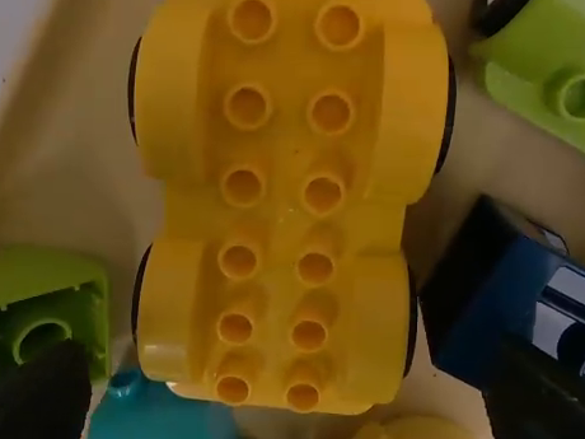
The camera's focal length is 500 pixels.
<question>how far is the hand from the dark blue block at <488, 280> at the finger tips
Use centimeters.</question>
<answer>4.4 centimeters.</answer>
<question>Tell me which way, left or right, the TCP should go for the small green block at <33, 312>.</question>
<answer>Left.</answer>
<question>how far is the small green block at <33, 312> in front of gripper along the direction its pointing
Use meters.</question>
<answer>0.023 meters.</answer>
